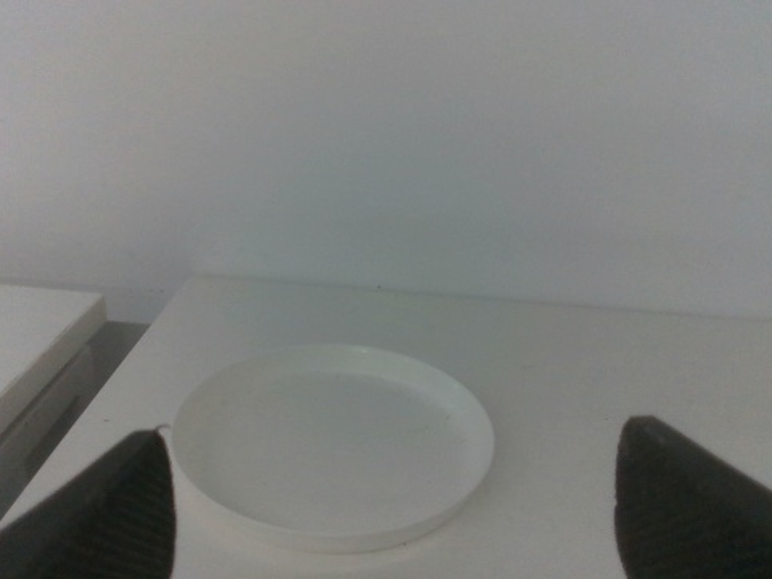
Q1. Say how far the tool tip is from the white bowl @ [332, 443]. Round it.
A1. 32cm in a straight line.

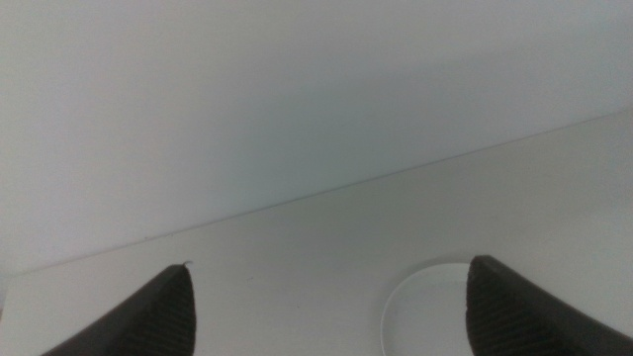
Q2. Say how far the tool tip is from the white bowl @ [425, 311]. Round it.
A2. 42cm in a straight line.

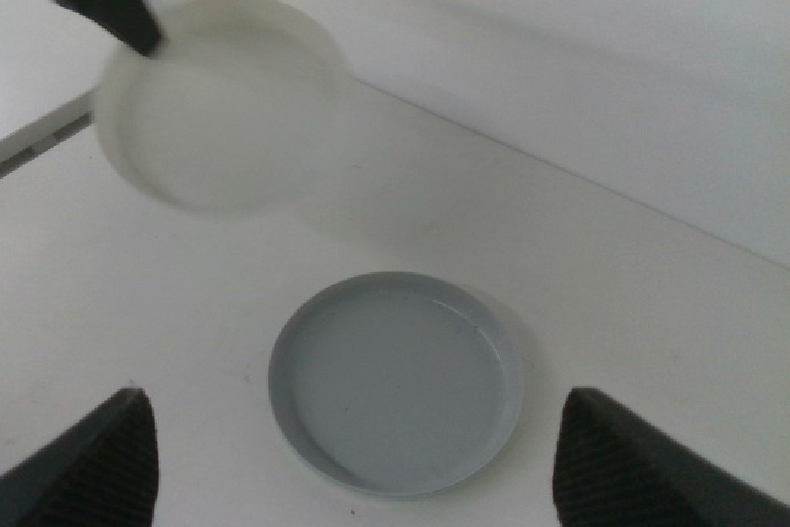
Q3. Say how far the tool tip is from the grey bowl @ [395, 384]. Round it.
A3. 38cm in a straight line.

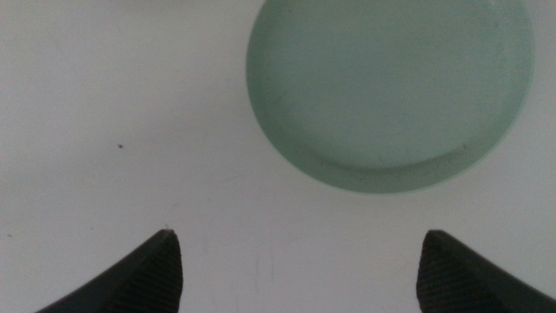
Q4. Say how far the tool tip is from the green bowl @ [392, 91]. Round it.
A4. 19cm in a straight line.

